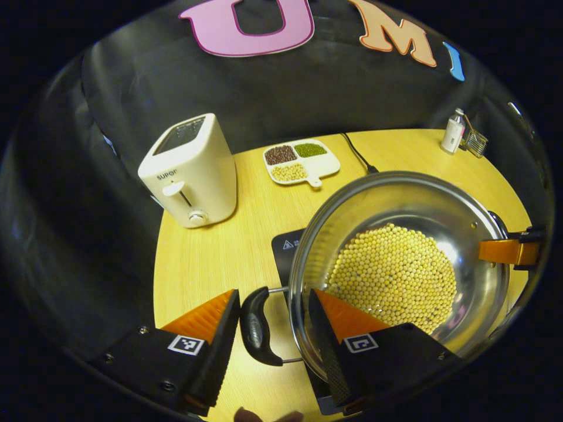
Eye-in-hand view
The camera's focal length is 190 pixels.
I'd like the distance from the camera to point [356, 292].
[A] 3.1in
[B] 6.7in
[B] 6.7in
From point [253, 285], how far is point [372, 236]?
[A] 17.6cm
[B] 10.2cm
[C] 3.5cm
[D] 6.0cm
[A] 17.6cm
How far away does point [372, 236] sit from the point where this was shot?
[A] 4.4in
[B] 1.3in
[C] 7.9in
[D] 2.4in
[C] 7.9in
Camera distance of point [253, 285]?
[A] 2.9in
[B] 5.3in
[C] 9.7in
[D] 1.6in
[C] 9.7in
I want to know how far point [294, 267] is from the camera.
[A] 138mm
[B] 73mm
[A] 138mm
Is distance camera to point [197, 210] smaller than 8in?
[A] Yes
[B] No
[B] No
